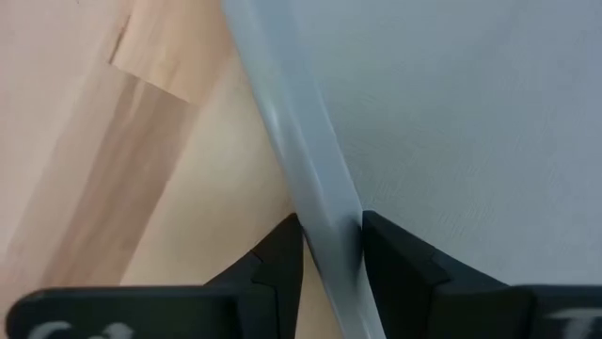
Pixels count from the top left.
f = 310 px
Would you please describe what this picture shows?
A close-up view shows two black gripper fingers on either side of the raised edge of a smooth, pale grey-blue object that looks like a tray, resting on a wooden surface.
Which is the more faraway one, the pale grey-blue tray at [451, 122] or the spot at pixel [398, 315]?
The pale grey-blue tray at [451, 122]
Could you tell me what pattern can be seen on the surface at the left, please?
It has a wood-grain pattern with joined sections in lighter and darker brown tones.
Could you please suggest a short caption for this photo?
Black gripper at a pale grey-blue edge
